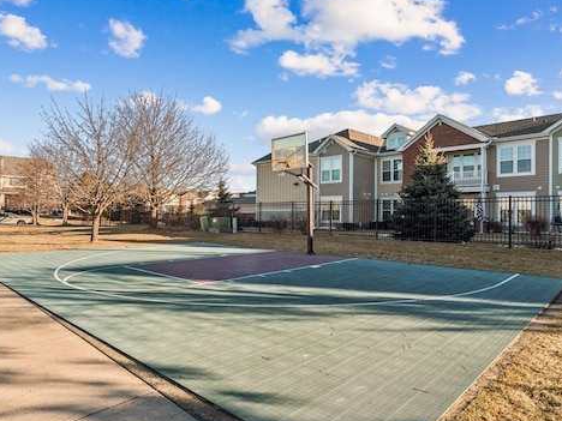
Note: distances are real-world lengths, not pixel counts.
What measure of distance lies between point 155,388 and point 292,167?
13251 mm

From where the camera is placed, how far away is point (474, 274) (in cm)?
933

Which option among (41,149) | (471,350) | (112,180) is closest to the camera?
(471,350)

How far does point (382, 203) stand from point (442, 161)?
11084 millimetres

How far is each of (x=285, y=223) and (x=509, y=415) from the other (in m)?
21.5

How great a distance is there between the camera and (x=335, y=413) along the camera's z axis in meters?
2.81

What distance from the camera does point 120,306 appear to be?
19.9 feet

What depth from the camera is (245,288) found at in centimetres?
753

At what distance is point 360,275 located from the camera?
9.12m

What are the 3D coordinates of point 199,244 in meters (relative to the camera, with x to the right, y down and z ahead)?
(-3.80, 1.60, 18.10)

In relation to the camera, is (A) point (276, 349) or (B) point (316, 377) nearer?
(B) point (316, 377)

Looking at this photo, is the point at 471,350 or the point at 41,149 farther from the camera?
the point at 41,149

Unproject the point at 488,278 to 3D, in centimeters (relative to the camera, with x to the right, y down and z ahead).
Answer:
(467, 155, 865)

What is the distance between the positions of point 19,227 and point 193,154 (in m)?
18.3

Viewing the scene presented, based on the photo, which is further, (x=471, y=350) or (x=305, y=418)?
(x=471, y=350)

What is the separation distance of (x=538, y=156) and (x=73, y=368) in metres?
26.2

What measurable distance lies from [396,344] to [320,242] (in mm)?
13099

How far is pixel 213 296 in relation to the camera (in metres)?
6.77

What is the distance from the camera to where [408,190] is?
18.5 metres

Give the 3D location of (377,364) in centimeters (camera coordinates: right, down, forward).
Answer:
(95, 152, 375)

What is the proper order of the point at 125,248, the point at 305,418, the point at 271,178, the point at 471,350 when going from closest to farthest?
1. the point at 305,418
2. the point at 471,350
3. the point at 125,248
4. the point at 271,178

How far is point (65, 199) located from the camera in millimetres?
20756

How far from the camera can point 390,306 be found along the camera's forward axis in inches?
239
